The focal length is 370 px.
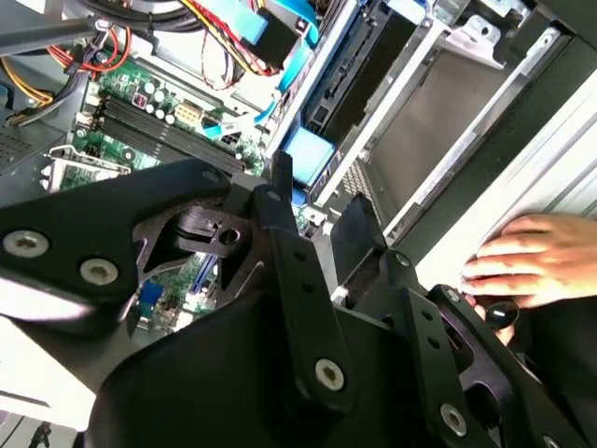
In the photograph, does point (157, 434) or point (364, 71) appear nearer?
point (157, 434)

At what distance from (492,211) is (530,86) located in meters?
0.261

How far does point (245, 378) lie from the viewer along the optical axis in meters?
0.065

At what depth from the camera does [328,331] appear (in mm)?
74

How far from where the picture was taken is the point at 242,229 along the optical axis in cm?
10.8

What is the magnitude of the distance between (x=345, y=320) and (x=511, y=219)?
1.267 ft

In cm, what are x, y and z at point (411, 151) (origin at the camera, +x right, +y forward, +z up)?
(8.6, 27.7, 5.3)

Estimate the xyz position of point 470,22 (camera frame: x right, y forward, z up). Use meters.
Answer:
(0.077, 0.162, 0.089)

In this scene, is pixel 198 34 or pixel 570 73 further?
pixel 198 34

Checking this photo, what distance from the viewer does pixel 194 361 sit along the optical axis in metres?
0.063

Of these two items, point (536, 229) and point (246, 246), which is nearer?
point (246, 246)

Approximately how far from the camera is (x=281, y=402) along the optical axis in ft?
0.208

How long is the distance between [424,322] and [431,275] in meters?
0.375

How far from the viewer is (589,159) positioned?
36.5 centimetres

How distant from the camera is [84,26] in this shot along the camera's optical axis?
258 millimetres

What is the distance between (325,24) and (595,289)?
15.01 inches

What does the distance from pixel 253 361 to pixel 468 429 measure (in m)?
0.043

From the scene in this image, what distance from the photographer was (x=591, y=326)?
1.742 ft

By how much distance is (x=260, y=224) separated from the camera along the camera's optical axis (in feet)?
0.335

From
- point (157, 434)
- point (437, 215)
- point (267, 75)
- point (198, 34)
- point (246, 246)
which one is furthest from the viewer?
point (198, 34)

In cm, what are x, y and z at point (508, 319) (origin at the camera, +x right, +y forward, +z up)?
(23.9, 41.3, -11.0)

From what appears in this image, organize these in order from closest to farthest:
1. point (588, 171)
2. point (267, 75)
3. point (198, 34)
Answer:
point (267, 75)
point (198, 34)
point (588, 171)
